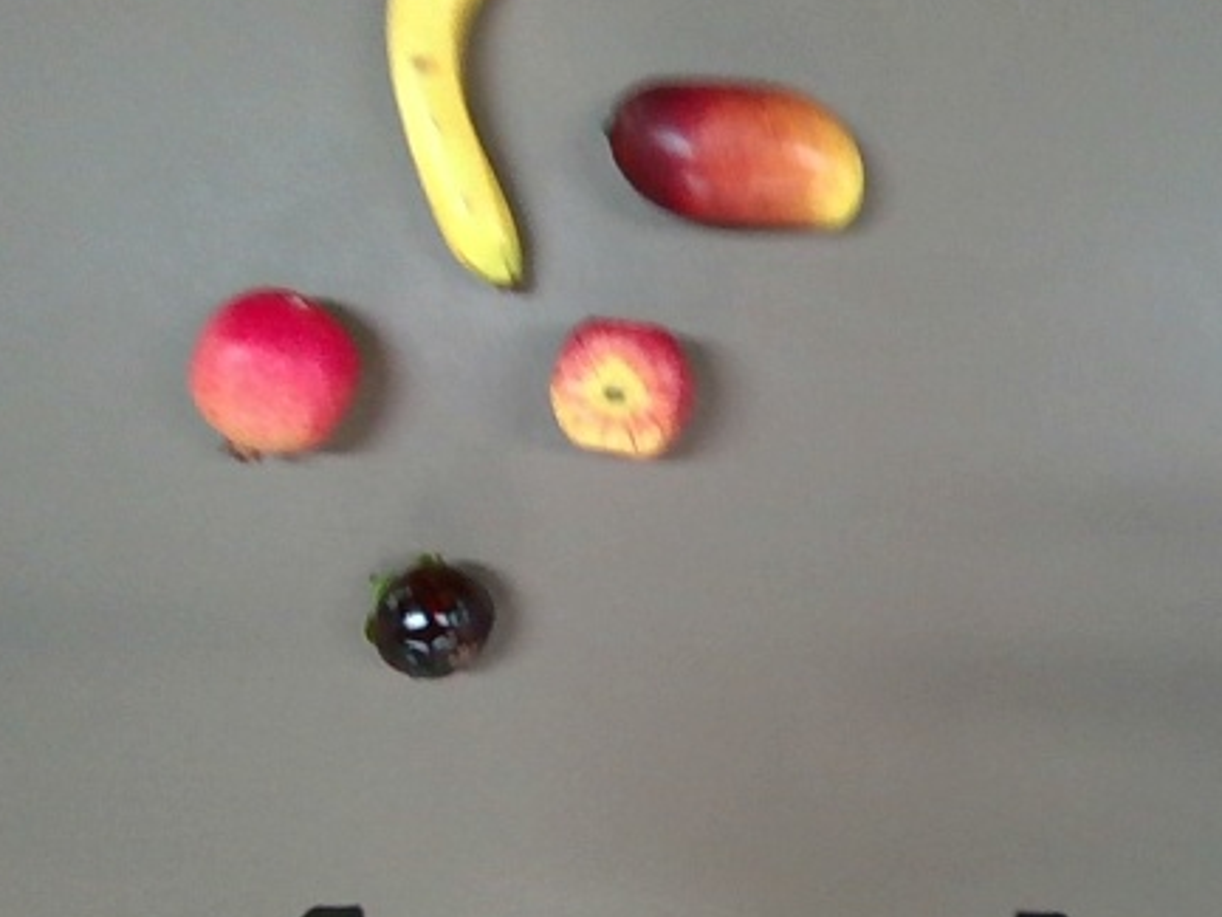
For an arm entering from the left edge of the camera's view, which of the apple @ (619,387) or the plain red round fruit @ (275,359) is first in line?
The plain red round fruit
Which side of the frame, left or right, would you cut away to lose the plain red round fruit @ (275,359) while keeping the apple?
Left
